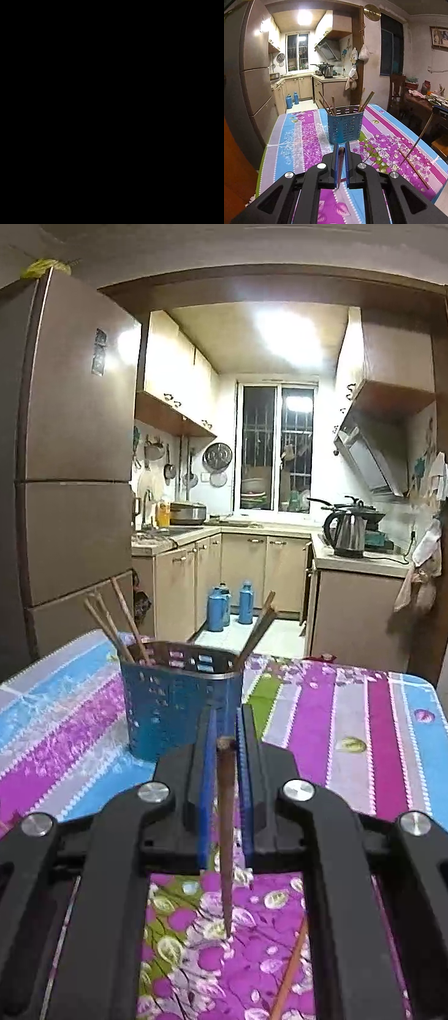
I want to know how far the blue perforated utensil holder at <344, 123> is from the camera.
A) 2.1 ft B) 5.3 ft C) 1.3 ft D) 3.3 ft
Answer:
C)
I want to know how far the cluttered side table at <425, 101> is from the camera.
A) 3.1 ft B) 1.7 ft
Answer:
A)
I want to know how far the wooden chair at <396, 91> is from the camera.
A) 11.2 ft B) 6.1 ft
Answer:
B)
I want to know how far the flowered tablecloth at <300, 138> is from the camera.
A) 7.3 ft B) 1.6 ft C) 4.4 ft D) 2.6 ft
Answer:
B)
